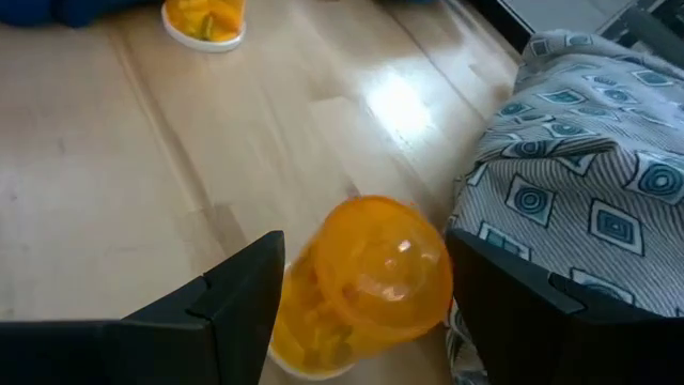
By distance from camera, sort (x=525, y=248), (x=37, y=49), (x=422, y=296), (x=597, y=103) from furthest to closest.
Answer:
(x=597, y=103), (x=37, y=49), (x=525, y=248), (x=422, y=296)

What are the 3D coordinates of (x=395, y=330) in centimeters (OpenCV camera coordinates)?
(1.5, 3.7, 9.4)

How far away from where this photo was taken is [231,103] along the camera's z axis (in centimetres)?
18.4

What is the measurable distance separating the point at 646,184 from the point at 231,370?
13.3cm

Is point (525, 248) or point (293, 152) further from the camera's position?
point (293, 152)

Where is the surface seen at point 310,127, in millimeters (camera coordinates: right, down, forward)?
(-17, -36, 195)

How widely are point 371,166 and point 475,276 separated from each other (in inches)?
4.54

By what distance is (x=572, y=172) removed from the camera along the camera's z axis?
0.121 metres

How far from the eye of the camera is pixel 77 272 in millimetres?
119

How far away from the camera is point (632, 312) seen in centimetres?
5.8

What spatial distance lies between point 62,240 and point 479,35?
36.6 cm

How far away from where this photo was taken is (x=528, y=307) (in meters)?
0.068

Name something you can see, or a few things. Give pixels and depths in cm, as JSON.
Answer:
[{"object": "orange pill bottle", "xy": [369, 282], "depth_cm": 9.6}]

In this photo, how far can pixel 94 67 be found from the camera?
165mm

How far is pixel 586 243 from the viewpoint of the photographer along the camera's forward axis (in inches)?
4.43

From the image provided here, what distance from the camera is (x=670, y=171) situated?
0.354ft

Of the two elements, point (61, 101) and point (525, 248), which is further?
point (61, 101)

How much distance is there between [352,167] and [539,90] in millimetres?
128
